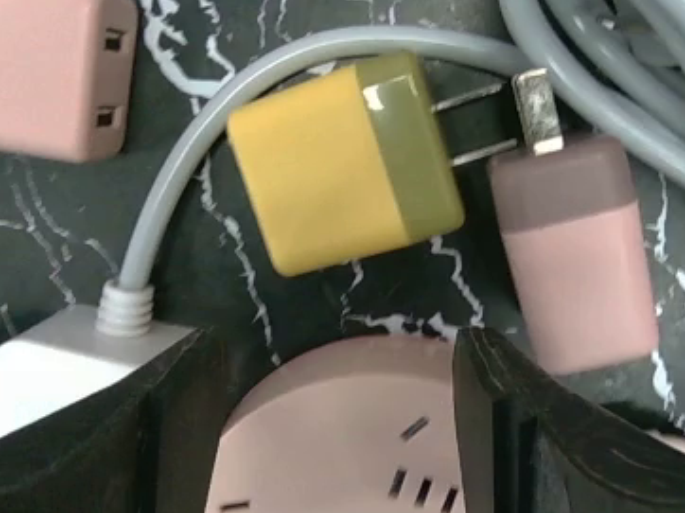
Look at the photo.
- Splitting the picture with one vertical line so the pink plug located at (x=578, y=260) and the yellow plug located at (x=343, y=165) land on different sides, which side gets the pink plug located at (x=578, y=260): left or right?
- Right.
- If the picture were rotated 90 degrees clockwise, would the pink plug located at (x=578, y=260) appear above or below the yellow plug located at (x=343, y=165)?
- Below.
